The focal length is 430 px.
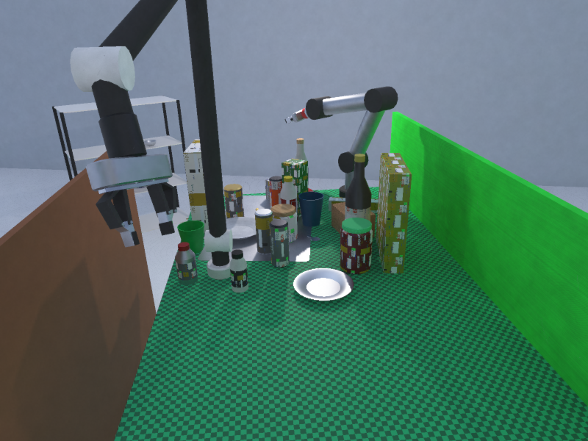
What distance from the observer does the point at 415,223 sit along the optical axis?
1525mm

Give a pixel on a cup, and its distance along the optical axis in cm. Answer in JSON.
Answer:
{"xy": [311, 208], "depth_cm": 147.7}

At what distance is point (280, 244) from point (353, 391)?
49.9 centimetres

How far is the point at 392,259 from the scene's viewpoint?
1.20 metres

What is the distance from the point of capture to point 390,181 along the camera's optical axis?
1110mm

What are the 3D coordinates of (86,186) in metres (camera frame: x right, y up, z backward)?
(-0.628, 0.103, -1.313)

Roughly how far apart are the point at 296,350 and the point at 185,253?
16.48 inches

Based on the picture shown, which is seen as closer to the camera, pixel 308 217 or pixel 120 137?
pixel 120 137

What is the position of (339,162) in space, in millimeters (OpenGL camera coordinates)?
(179, 232, -1725)

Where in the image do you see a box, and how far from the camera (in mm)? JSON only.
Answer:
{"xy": [392, 212], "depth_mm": 1142}

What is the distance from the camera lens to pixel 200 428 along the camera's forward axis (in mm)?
753

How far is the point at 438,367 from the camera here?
875 millimetres

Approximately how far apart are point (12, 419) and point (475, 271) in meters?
1.12

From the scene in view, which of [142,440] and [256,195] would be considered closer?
[142,440]

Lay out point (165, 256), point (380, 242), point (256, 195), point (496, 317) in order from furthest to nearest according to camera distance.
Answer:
point (165, 256) > point (256, 195) > point (380, 242) > point (496, 317)

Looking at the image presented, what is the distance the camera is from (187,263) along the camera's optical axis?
3.808 feet

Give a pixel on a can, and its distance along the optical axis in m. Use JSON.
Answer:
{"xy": [275, 189], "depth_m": 1.589}

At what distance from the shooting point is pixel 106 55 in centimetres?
60.5

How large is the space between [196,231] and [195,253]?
0.252 ft

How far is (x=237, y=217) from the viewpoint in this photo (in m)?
1.55
